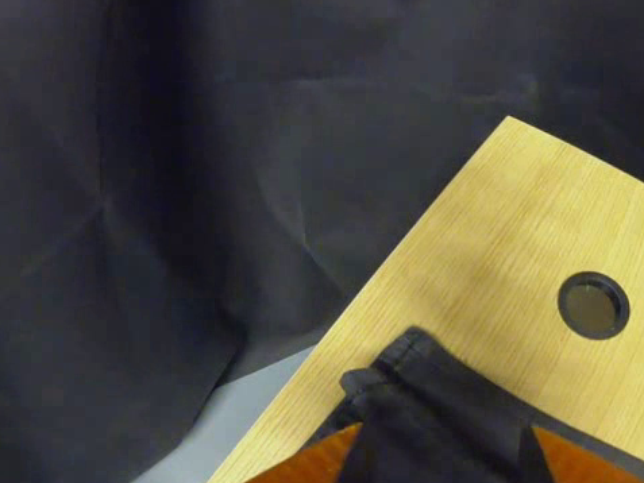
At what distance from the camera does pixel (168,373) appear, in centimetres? 67.2 cm.
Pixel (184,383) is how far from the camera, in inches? 28.6 in.
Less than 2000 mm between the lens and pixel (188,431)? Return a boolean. True
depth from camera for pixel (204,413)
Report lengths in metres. 0.904 m.
